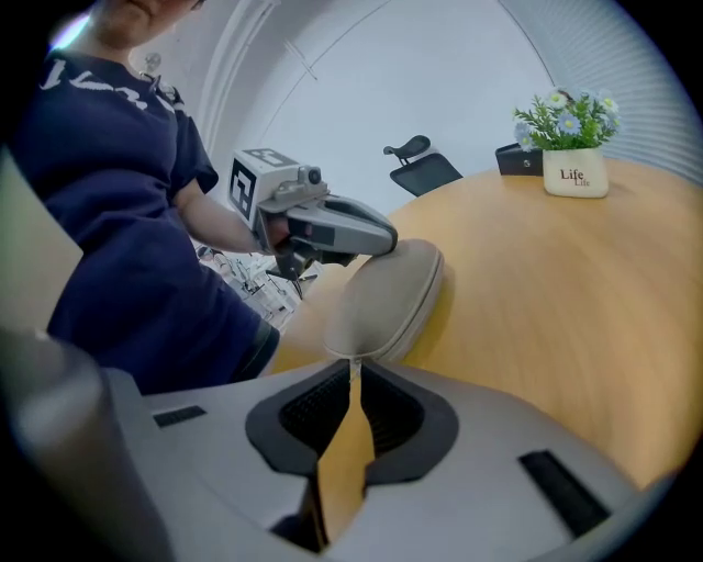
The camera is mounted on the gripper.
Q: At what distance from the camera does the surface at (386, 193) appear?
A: The camera sees the surface at (386, 193) at a depth of 1.389 meters.
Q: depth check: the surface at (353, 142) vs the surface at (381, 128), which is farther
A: In this photo, of the surface at (353, 142) and the surface at (381, 128), the more distant one is the surface at (353, 142).
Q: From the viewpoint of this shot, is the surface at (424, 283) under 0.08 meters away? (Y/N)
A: N
